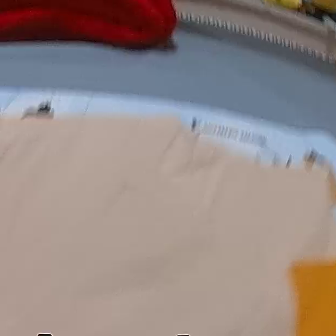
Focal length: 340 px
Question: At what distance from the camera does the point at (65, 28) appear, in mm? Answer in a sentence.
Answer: The point at (65, 28) sits 734 mm from the camera.

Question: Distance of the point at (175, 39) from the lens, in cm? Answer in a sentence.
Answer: Along the camera's viewing axis, the point at (175, 39) is 92.5 cm out.

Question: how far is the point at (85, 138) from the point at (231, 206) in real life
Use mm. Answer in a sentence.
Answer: The segment joining the point at (231, 206) and the point at (85, 138) has a length of 192 mm.

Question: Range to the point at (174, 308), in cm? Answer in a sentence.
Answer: From where the picture was taken, the point at (174, 308) is about 25.9 cm away.

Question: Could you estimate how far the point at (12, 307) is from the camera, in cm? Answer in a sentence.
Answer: The point at (12, 307) has a depth from the camera of 22.7 cm.

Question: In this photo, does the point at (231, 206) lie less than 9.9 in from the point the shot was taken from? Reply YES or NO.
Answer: NO

